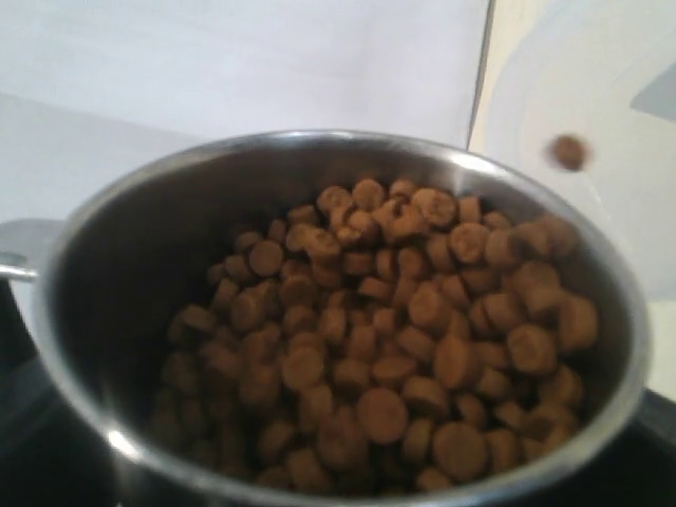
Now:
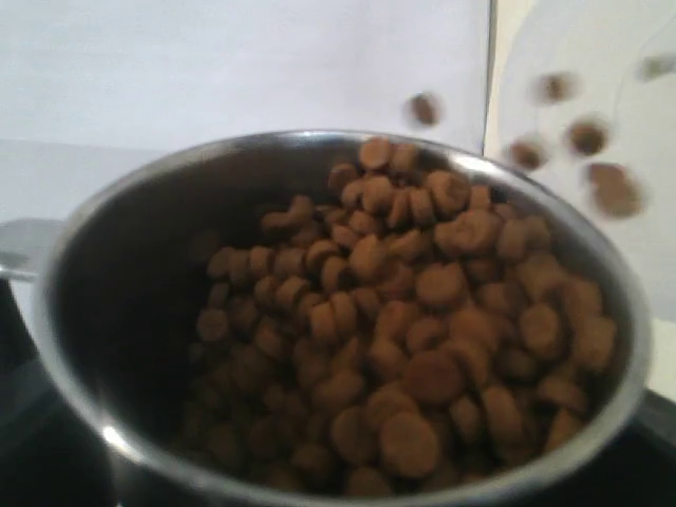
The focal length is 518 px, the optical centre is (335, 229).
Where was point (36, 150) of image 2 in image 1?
[34, 110]
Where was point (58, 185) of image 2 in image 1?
[51, 147]
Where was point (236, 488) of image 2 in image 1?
on the gripper
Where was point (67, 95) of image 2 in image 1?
[73, 61]
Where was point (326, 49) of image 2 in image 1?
[327, 57]
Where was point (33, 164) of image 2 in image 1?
[29, 123]
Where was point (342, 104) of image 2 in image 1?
[336, 111]
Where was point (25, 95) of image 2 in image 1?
[32, 55]
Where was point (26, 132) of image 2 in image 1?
[28, 91]
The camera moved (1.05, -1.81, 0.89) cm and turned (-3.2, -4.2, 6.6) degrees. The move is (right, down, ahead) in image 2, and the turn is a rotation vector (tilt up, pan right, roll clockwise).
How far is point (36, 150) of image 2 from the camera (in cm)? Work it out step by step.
In image 1: (34, 110)
Lens distortion: small
With the camera's turn undone = (34, 110) rotated by (3.2, 4.2, -6.6) degrees = (67, 117)
Parallax in y = 117 - 150 = -33 px
Pixels from centre = 117 - 229 = -112 px
Depth = (focal length * move down - pixels from centre * move ahead) / parallax = (518 * (-1.81) - (-112) * 0.89) / (-33) = (-937.58 - (-99.68)) / (-33) = -837.9 / (-33) = 25.4 cm
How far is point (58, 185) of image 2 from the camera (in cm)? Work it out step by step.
In image 1: (51, 147)
Lens distortion: small
With the camera's turn undone = (51, 147) rotated by (3.2, 4.2, -6.6) degrees = (88, 151)
Parallax in y = 151 - 185 = -34 px
Pixels from centre = 151 - 229 = -78 px
Depth = (focal length * move down - pixels from centre * move ahead) / parallax = (518 * (-1.81) - (-78) * 0.89) / (-34) = (-937.58 - (-69.42)) / (-34) = -868.16 / (-34) = 25.5 cm
